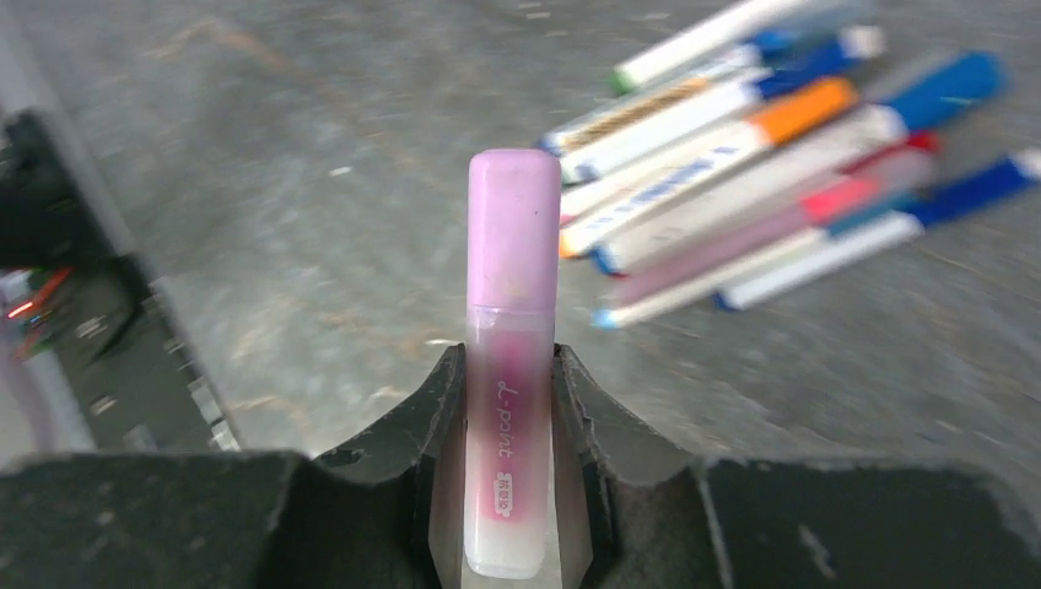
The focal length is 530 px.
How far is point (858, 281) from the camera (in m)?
0.199
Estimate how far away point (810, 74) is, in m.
0.188
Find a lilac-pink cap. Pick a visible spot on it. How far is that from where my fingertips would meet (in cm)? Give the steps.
Where the fingertips would meet: at (512, 356), depth ≈ 15.0 cm
Lilac-pink cap: at (514, 174), depth ≈ 13.0 cm
Ahead = object depth - fingertip depth = 13.0 - 15.0 = -2.0 cm
Right of the fingertips ≈ 0.1 cm
Down from the fingertips ≈ -4.6 cm
Straight-line distance = sqrt(ahead^2 + right^2 + down^2) = sqrt((-2.0)^2 + 0.1^2 + (-4.6)^2) = 5.0 cm
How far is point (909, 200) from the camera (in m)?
0.185
